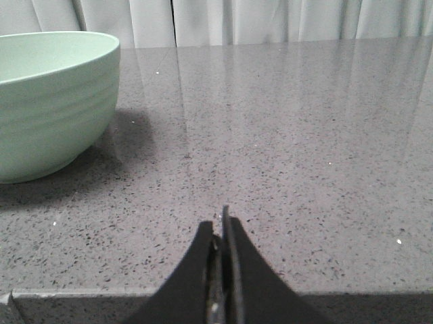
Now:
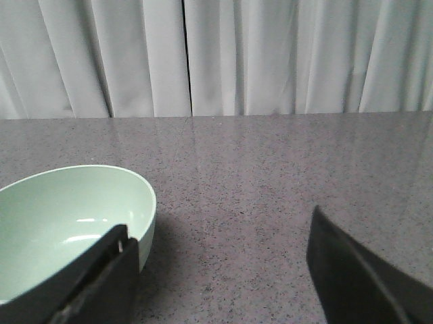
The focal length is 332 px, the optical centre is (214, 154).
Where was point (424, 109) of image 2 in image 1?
[425, 34]
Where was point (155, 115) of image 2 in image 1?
[136, 46]
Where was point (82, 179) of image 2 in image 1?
[38, 49]
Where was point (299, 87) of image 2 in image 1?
[292, 11]
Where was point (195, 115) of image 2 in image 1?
[179, 45]
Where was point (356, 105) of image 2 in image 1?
[353, 32]
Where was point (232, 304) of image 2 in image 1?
[214, 167]
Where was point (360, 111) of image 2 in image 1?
[357, 37]
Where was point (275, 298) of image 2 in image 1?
[265, 161]
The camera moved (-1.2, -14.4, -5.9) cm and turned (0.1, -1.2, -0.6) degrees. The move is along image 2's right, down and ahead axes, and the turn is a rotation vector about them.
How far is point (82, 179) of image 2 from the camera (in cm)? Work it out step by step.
In image 1: (38, 49)
Lens distortion: small
Corrected for the turn = (38, 49) rotated by (-0.1, 1.2, 0.6) degrees = (48, 49)
Parallax in y = 49 − 179 = -130 px
Pixels from centre = 49 − 154 = -105 px
Depth = (focal length × move down − pixels from centre × move ahead) / parallax = (332 × (-14.4) − (-105) × (-5.9)) / (-130) = (-4780.8 − 619.5) / (-130) = -5400.3 / (-130) = 41.5 cm
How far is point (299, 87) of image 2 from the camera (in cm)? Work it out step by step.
In image 1: (292, 11)
Lens distortion: small
Corrected for the turn = (292, 11) rotated by (-0.1, 1.2, 0.6) degrees = (301, 12)
Parallax in y = 12 − 87 = -75 px
Pixels from centre = 12 − 154 = -142 px
Depth = (focal length × move down − pixels from centre × move ahead) / parallax = (332 × (-14.4) − (-142) × (-5.9)) / (-75) = (-4780.8 − 837.8) / (-75) = -5618.6 / (-75) = 74.9 cm
